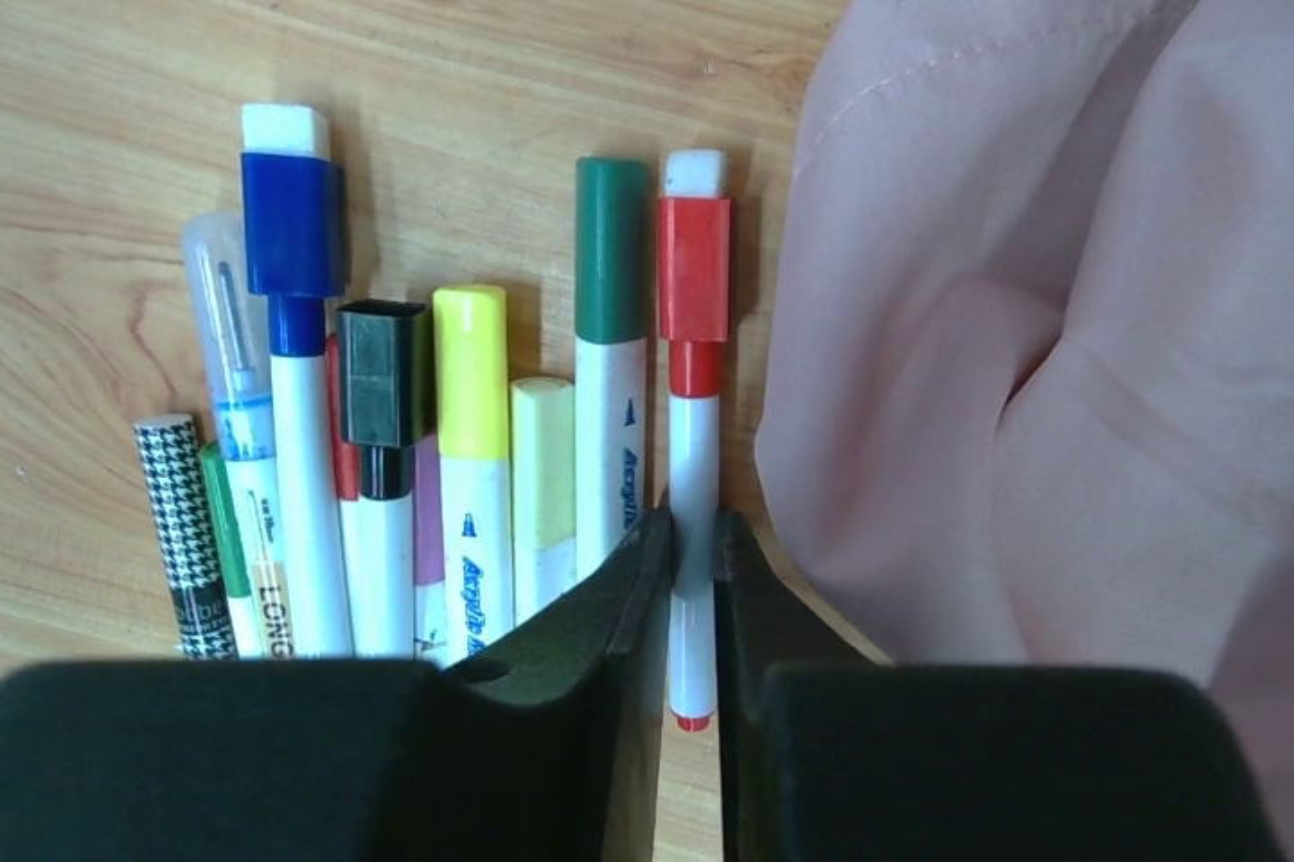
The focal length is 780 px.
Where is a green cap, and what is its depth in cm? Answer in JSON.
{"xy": [608, 178], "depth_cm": 12.6}
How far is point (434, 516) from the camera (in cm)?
14.5
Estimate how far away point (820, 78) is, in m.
0.117
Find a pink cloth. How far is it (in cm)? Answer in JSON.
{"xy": [1127, 440], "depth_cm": 11.3}
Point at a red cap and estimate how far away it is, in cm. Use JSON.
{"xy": [692, 216], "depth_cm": 12.5}
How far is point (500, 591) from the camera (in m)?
0.146
